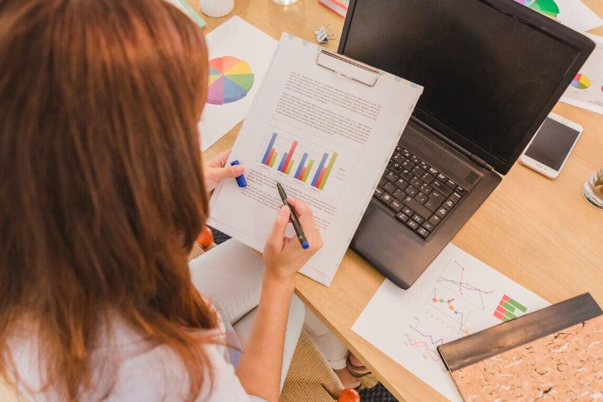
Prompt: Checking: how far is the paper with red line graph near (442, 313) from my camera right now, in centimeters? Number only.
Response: 64.5

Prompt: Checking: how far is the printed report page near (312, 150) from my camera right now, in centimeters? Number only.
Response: 68.9

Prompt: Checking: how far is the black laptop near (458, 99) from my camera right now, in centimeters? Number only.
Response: 69.3

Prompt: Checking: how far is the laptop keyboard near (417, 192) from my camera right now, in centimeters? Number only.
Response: 69.6

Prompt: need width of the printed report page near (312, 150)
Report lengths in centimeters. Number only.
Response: 17.3

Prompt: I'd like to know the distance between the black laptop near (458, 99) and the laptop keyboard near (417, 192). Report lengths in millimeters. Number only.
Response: 122

